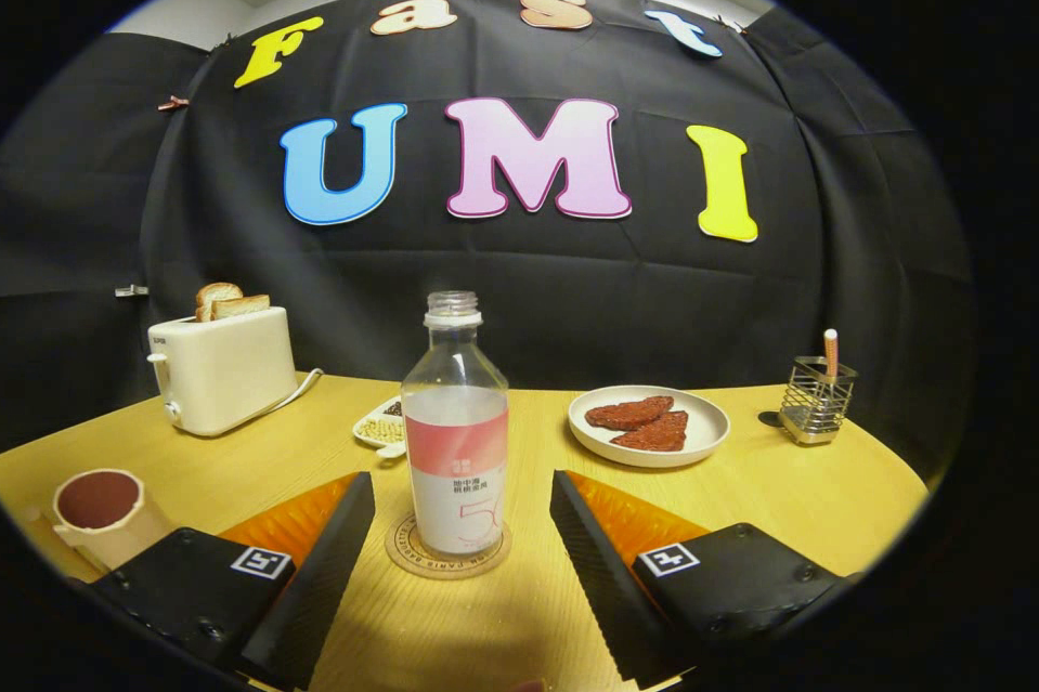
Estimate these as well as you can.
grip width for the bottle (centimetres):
5.0
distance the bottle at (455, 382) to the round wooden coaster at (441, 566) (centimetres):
13.8
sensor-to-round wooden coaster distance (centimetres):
17.1
